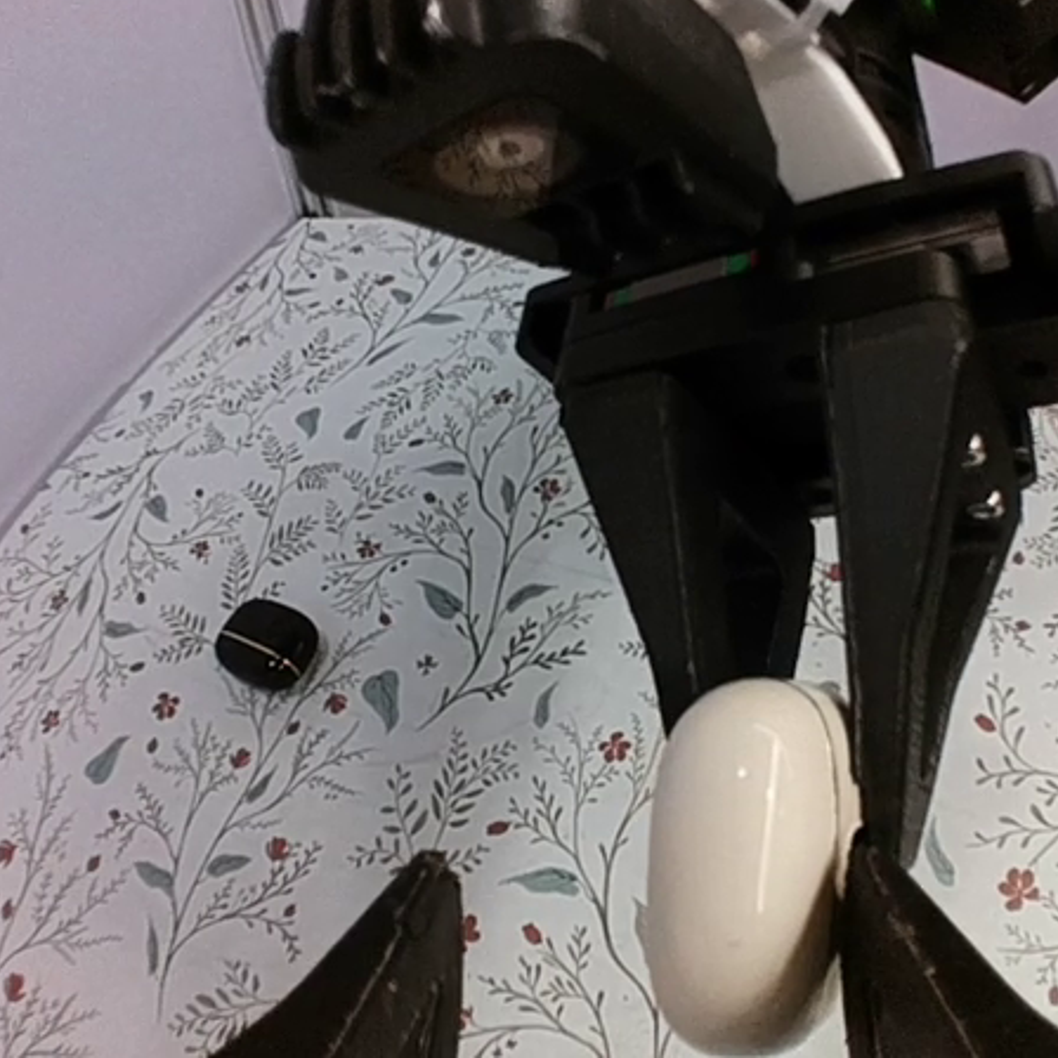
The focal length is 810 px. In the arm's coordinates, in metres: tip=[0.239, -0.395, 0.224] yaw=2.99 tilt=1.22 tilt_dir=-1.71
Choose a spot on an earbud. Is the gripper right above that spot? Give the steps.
Earbud: pixel (759, 804)
Going straight down, the gripper lands at: (652, 889)
Gap right in the picture ≈ 0.013 m
Gap up in the picture ≈ 0.007 m
Picture right, in the arm's axes = (cos(yaw), sin(yaw)) = (cos(2.99), sin(2.99)) = (-0.989, 0.151)
Picture up, in the arm's axes = (-sin(yaw), cos(yaw)) = (-0.151, -0.989)
Move = gap right · picture right + gap up · picture up = 0.013 · (-0.989, 0.151) + 0.007 · (-0.151, -0.989) = (-0.014, -0.005) m
New position = tip + move = (0.239, -0.395) + (-0.014, -0.005) = (0.225, -0.400) m
Distance to move = √((-0.014)² + (-0.005)²) = 0.015 m
Lined up (within 0.02 m)? 0.015 < 0.02, so yes
